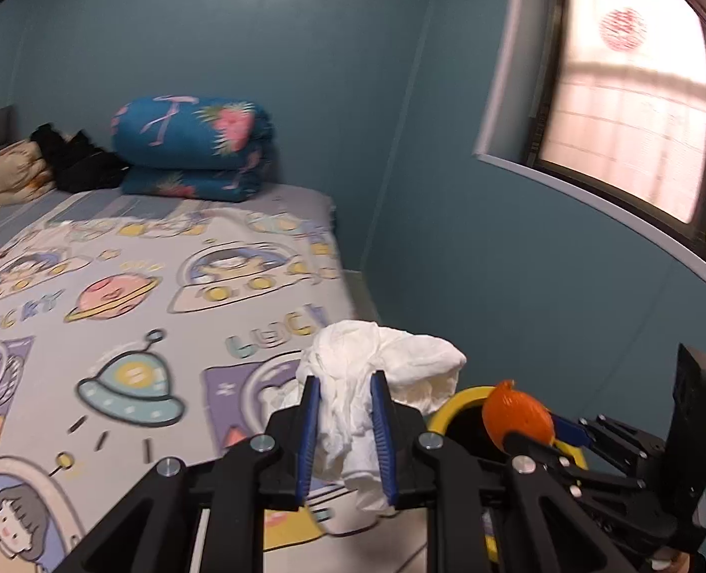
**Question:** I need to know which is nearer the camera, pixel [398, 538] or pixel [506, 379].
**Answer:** pixel [398, 538]

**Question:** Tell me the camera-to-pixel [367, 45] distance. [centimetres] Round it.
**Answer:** 124 cm

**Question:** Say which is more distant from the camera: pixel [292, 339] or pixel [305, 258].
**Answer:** pixel [305, 258]

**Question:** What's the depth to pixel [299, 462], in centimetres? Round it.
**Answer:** 7 cm

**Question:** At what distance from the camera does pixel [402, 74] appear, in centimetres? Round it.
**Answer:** 134 cm

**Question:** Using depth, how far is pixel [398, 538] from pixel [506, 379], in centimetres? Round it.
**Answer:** 51 cm

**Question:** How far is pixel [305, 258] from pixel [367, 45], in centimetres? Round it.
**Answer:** 132 cm

